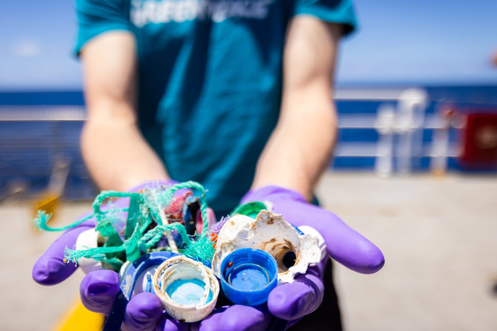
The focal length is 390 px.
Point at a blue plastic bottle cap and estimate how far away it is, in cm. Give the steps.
Location: (248, 276)
Edges: (228, 298), (268, 253)
Span in the image = √((268 − 228)² + (298 − 253)²) = 60 px
Real span ≈ 3.2 cm
Distance from the camera = focal length × real span ÷ span in the image = 390 × 3.2 ÷ 60 = 20.8 cm
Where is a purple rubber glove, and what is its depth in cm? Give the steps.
Location: (335, 248)
Edges: (302, 196), (321, 302)
Span in the image = √((321 − 302)² + (302 − 196)²) = 108 px
Real span ≈ 6.1 cm
Distance from the camera = focal length × real span ÷ span in the image = 390 × 6.1 ÷ 108 = 22.0 cm
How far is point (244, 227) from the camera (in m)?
0.217
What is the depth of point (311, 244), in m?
0.219
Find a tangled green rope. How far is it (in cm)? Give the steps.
Location: (136, 227)
Edges: (35, 227), (207, 219)
Span in the image = √((207 − 35)² + (227 − 219)²) = 172 px
Real span ≈ 9.9 cm
Distance from the camera = focal length × real span ÷ span in the image = 390 × 9.9 ÷ 172 = 22.4 cm
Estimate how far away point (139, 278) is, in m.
0.207
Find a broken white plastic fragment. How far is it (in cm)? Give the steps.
Location: (268, 242)
Edges: (219, 233), (321, 253)
Span in the image = √((321 − 219)² + (253 − 233)²) = 104 px
Real span ≈ 5.7 cm
Distance from the camera = focal length × real span ÷ span in the image = 390 × 5.7 ÷ 104 = 21.4 cm
